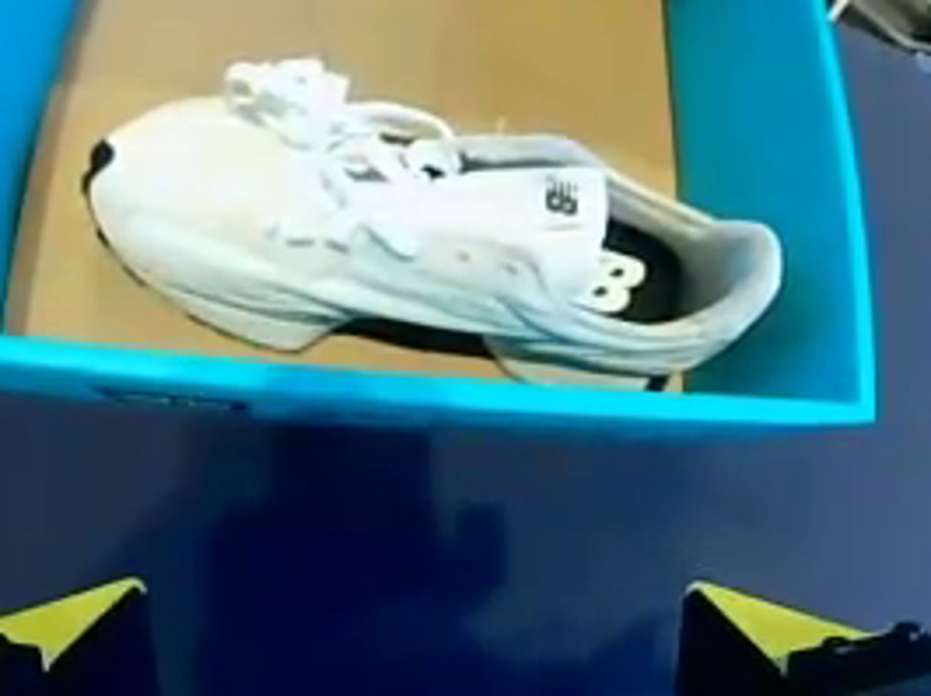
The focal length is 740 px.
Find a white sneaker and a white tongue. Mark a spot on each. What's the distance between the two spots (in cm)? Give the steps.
White sneaker: at (288, 211), depth: about 27.1 cm
White tongue: at (547, 211), depth: about 25.8 cm
Difference across the image: about 9.5 cm
Depth difference = 27.1 - 25.8 = 1.3 cm
Total distance = sqrt(difference across the image^2 + depth difference^2) = sqrt(9.5^2 + 1.3^2) = 9.6 cm
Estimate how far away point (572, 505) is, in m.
0.365
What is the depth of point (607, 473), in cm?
37.3
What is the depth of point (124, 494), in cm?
31.6
